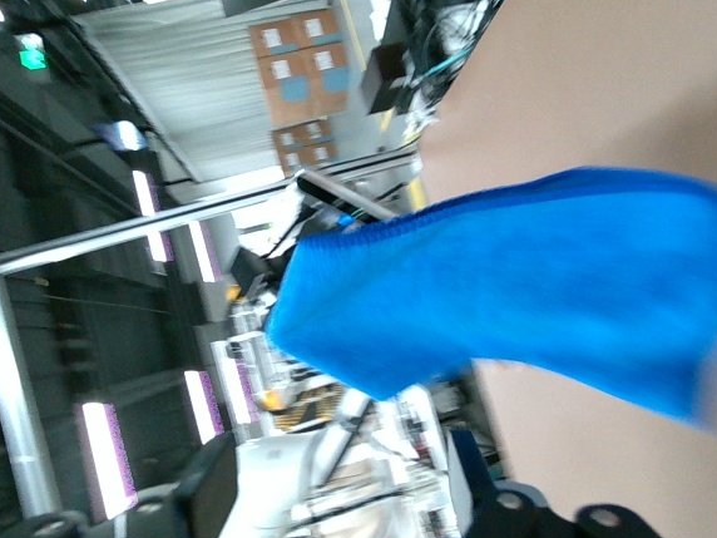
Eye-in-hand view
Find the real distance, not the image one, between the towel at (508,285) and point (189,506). About 16.0 cm
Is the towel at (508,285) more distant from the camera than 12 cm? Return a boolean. True
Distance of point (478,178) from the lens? About 94.0 cm
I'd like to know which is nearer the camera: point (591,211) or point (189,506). Point (189,506)
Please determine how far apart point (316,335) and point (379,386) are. About 4.2 cm
